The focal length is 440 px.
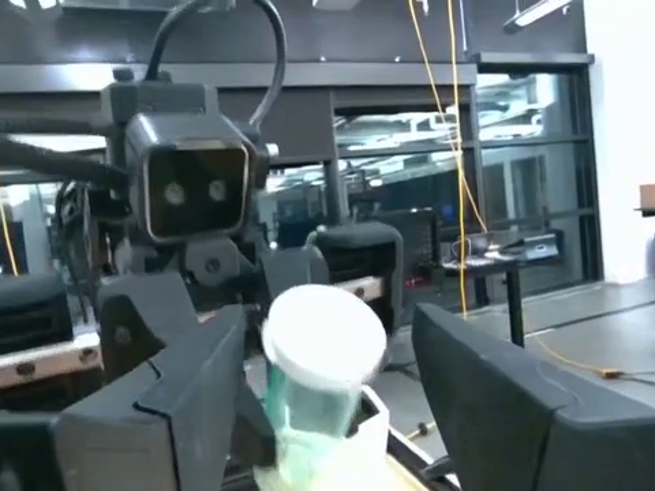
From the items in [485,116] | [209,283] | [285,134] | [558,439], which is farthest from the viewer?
[485,116]

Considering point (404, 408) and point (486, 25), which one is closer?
point (404, 408)

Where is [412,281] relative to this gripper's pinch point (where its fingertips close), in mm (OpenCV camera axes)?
(483, 189, 2480)

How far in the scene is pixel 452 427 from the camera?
0.087 meters

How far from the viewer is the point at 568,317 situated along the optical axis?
4.020 m

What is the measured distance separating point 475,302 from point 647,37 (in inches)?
116.86

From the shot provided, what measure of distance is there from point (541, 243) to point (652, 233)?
2.508 metres

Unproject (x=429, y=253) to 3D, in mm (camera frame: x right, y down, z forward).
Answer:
(584, 43, 2618)

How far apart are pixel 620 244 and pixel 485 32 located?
2493 millimetres

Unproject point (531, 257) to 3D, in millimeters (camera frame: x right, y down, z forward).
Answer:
(1273, 72, 2863)

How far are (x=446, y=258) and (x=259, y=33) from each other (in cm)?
219.3

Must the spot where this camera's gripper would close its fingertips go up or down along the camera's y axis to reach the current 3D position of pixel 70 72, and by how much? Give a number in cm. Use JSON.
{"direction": "up", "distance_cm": 119.9}

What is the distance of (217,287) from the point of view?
19.0 centimetres

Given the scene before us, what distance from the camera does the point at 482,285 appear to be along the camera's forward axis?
13.609 ft

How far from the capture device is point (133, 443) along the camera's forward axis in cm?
4.6

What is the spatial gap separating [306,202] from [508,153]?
6.962ft

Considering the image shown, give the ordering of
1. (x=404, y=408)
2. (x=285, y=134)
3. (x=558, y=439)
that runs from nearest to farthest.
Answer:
1. (x=558, y=439)
2. (x=404, y=408)
3. (x=285, y=134)

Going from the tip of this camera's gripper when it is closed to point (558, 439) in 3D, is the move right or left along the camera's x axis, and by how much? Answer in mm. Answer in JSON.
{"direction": "right", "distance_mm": 27}

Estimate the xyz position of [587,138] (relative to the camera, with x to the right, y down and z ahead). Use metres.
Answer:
(2.666, -1.106, 4.730)

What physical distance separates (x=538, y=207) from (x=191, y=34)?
3.605 meters

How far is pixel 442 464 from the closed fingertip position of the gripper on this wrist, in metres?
0.567

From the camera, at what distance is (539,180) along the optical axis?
4.572 m

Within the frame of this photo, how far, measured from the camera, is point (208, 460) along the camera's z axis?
7.3 centimetres

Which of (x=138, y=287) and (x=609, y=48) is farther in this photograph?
(x=609, y=48)

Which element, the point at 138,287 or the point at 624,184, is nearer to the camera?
the point at 138,287

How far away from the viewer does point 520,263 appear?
9.191 ft

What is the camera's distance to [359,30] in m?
3.645
